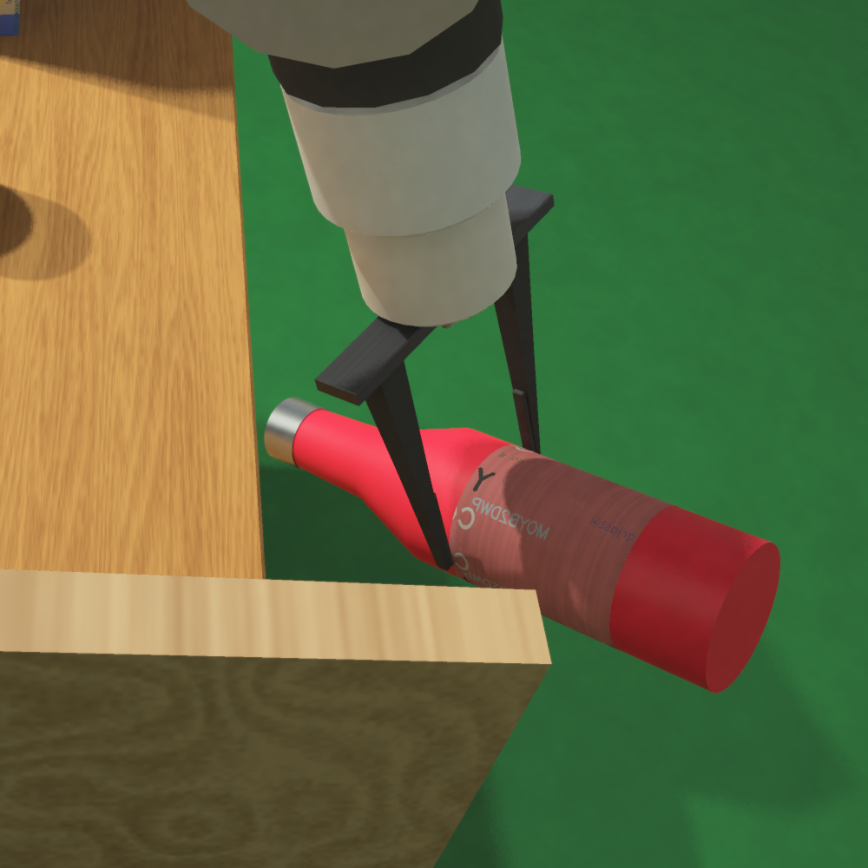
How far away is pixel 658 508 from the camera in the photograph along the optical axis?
1.691ft

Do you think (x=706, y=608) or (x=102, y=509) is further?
(x=102, y=509)

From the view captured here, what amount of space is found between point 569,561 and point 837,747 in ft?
3.480

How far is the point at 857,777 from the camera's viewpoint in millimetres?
1439

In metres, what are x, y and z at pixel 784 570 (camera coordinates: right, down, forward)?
(0.417, 0.163, 1.613)

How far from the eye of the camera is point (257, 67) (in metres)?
2.031

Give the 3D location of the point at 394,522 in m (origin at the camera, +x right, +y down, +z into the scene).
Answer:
(-0.016, 0.037, 0.564)

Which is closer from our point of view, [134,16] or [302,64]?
[302,64]

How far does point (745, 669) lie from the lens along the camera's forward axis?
1498 millimetres

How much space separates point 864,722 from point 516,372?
1096mm

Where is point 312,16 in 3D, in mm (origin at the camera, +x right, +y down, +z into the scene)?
(-32, -110, 359)

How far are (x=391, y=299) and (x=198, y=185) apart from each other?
14.79 inches

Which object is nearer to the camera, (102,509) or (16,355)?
(102,509)

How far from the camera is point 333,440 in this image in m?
0.594

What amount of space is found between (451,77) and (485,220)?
6.0cm

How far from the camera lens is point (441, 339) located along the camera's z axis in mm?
1731

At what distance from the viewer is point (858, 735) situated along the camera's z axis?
1.477m

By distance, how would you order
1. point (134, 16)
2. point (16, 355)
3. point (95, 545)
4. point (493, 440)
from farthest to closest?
point (134, 16) > point (16, 355) > point (95, 545) > point (493, 440)

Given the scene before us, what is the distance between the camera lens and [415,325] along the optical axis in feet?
1.511

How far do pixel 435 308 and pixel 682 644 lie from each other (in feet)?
0.498

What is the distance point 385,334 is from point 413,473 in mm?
60

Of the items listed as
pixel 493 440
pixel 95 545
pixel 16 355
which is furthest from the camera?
pixel 16 355

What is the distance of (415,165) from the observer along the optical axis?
0.407 meters
